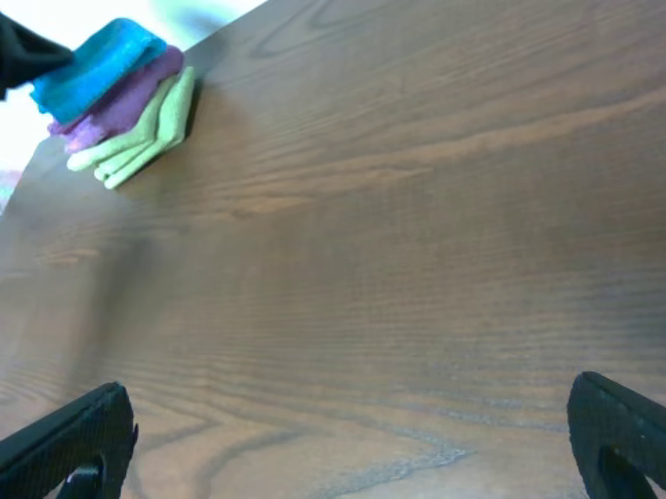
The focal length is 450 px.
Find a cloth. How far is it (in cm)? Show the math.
Location: (120, 49)
Edges: (39, 110), (144, 31)
Size in pixels = sqrt((144 - 39)^2 + (110 - 31)^2) = 131 px
True size: about 16.1 cm
Depth = focal length * true size / size in pixels = 450 * 16.1 / 131 = 55.3 cm
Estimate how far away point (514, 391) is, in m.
0.225
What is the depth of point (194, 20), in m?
0.685
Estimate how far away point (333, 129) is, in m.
0.396
